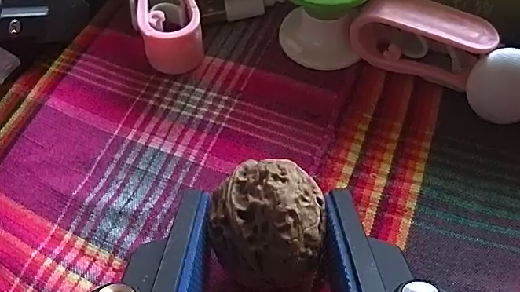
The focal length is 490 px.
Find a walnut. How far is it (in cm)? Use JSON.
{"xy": [266, 226], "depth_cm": 10.3}
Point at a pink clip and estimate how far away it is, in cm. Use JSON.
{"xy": [397, 31], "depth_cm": 15.7}
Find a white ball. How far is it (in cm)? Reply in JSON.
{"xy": [507, 81], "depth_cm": 13.5}
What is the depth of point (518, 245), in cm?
11.9
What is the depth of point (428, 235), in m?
0.124
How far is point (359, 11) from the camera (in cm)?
15.6
